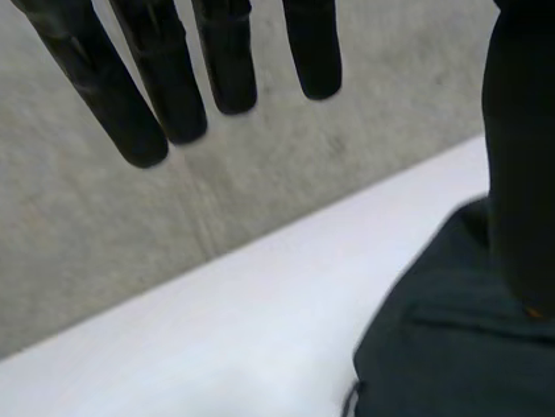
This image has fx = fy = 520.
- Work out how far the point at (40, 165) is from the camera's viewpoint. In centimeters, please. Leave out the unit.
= 53.9
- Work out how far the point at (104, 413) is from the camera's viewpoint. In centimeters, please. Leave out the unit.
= 38.6
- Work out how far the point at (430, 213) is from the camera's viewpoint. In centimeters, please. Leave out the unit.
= 55.0
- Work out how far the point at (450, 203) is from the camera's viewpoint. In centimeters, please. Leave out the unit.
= 55.6
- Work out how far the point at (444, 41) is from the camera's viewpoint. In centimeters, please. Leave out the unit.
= 76.0
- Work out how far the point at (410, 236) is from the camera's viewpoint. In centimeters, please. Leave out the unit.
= 50.7
